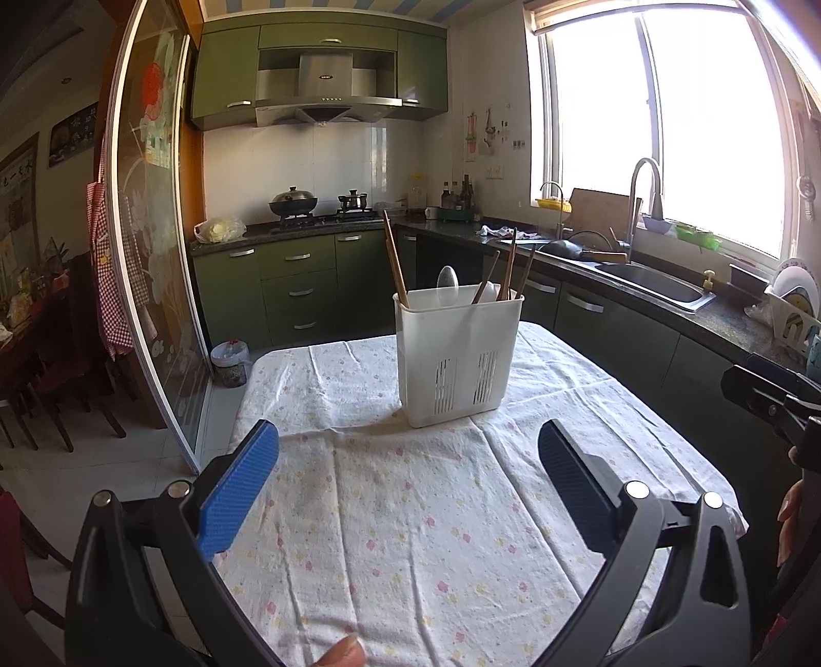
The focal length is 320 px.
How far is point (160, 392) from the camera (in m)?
0.88
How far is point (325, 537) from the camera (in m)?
0.24
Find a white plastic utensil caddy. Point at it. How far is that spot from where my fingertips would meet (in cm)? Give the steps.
Where the fingertips would meet: pixel (407, 418), depth ≈ 13.1 cm
White plastic utensil caddy: pixel (454, 353), depth ≈ 34.8 cm
Forward = object depth - fingertip depth = 34.8 - 13.1 = 21.7 cm
Right of the fingertips ≈ 5.3 cm
Down from the fingertips ≈ -1.6 cm
Distance = √(forward² + right² + down²) = √(21.7² + 5.3² + (-1.6)²) = 22.4 cm
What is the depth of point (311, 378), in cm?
48.7
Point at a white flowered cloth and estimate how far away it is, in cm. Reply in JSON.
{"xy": [437, 543], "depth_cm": 24.0}
